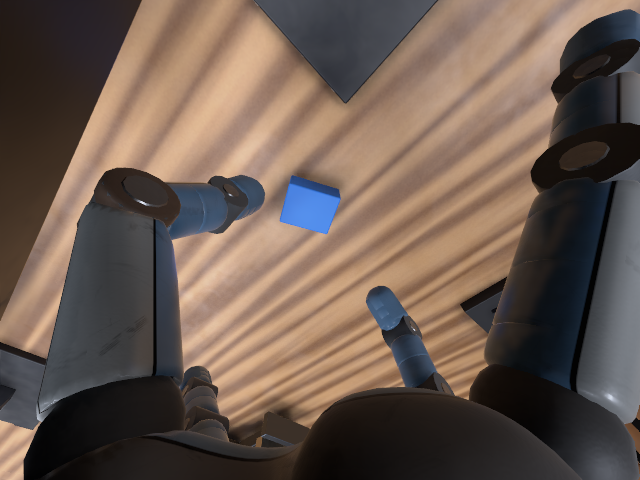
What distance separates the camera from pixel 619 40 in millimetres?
78

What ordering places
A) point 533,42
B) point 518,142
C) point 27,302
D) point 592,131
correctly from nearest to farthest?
point 592,131
point 533,42
point 518,142
point 27,302

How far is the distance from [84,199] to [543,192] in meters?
0.43

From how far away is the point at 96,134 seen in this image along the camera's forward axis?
27.6 centimetres

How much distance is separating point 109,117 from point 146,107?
0.04m

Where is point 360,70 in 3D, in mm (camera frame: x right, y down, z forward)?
(38, -158, 238)

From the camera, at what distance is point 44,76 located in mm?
62

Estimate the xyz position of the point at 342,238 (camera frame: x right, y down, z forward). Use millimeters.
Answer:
(31, -2, 349)

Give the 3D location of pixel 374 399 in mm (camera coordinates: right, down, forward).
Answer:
(7, 21, 34)

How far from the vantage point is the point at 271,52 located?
240 millimetres

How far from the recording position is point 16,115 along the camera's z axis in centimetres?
6.2

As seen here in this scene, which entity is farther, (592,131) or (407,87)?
(407,87)

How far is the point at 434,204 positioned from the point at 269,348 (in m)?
0.37

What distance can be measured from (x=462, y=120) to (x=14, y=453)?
1.30 metres

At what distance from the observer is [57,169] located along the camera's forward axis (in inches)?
3.56

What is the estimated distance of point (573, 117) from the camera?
2.84 inches

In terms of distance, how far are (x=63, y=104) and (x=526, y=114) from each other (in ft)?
1.19

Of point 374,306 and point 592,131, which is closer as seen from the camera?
point 592,131

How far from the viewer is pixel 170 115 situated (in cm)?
26.8

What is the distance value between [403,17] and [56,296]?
0.59m

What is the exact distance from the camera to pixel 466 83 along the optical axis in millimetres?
255

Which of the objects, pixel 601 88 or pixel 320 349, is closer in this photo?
pixel 601 88

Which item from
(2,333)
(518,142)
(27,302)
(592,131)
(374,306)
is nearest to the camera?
(592,131)
